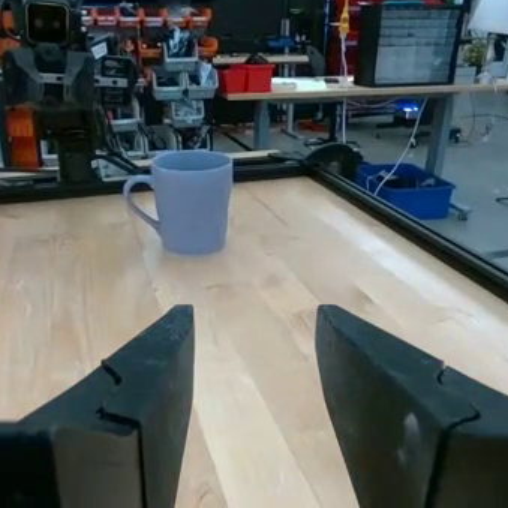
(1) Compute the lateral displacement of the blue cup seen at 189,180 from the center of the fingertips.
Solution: 2.8cm left, more or less.
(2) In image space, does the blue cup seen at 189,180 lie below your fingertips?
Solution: No.
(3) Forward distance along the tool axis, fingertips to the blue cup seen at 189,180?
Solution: 37.9cm more.
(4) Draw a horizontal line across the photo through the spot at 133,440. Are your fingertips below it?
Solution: No.
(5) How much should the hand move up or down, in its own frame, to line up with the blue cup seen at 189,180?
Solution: Move 5.8cm down.
